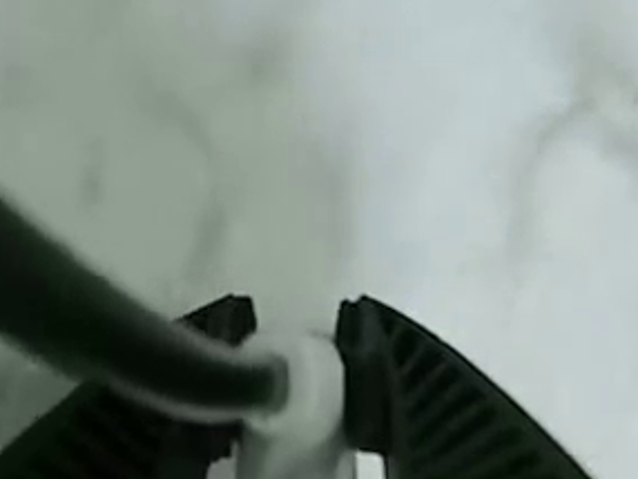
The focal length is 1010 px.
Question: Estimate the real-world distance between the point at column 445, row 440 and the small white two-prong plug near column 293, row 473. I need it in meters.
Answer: 0.025 metres

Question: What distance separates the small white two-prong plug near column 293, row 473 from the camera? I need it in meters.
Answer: 0.125 metres

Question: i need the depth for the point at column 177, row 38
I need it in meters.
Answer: 0.156 metres

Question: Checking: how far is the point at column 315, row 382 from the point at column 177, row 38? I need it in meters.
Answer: 0.063 metres

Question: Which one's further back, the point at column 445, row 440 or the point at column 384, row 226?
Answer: The point at column 384, row 226

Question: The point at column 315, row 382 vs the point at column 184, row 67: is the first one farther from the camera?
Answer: No

